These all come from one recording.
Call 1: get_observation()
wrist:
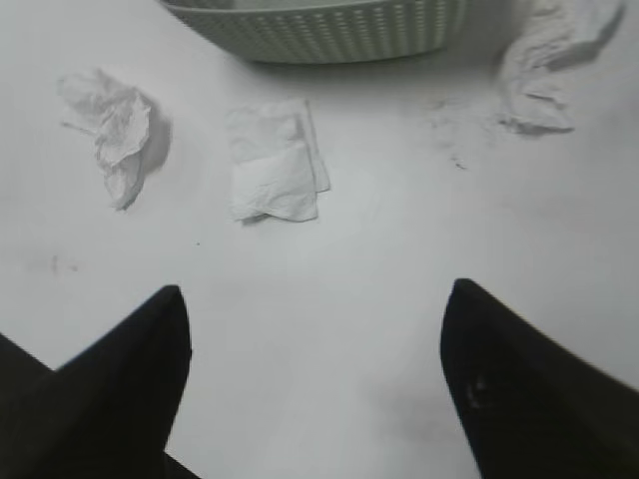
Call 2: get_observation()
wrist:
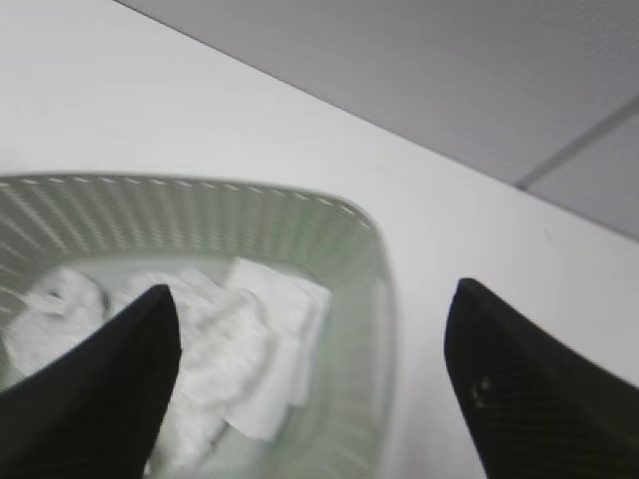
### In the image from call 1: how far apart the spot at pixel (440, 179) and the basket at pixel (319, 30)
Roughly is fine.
122 mm

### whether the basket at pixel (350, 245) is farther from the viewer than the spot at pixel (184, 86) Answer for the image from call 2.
no

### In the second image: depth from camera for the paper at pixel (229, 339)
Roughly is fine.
268 mm

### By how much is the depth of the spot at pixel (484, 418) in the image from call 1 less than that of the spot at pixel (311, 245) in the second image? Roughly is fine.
168 mm

